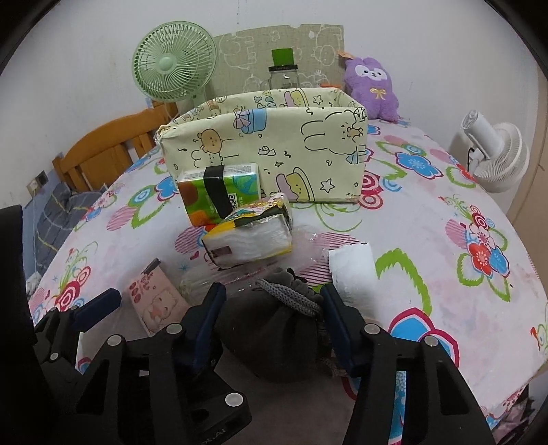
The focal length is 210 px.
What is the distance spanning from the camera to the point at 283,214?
11.7 centimetres

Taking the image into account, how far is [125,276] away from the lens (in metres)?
0.172

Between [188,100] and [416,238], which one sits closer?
[416,238]

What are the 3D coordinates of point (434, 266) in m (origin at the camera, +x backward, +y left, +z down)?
(-0.137, -0.135, 0.027)

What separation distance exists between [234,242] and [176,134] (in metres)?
0.123

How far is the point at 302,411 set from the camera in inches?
3.39

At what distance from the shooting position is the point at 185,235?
20.4cm

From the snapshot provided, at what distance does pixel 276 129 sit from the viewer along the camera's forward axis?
0.511ft

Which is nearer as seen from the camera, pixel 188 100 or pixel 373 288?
pixel 373 288

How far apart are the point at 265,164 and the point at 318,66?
1.771 ft

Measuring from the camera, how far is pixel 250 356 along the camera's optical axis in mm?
89

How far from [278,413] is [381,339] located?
0.075 m

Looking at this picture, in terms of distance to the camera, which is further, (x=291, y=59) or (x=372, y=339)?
(x=291, y=59)

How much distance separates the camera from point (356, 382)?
93mm

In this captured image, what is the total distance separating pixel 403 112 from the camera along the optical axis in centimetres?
51.4

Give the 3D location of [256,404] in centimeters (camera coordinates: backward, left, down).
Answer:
(-9.2, 0.9, 9.8)

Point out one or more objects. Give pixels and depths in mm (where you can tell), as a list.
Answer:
- yellow tissue pack (249, 233): 116 mm
- pale yellow cartoon-print storage box (270, 150): 172 mm
- green tissue pack (223, 193): 177 mm
- white fan (493, 154)
- white tissue roll (352, 274): 128 mm
- green desk fan (171, 65)

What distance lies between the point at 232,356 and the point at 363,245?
4.63 inches
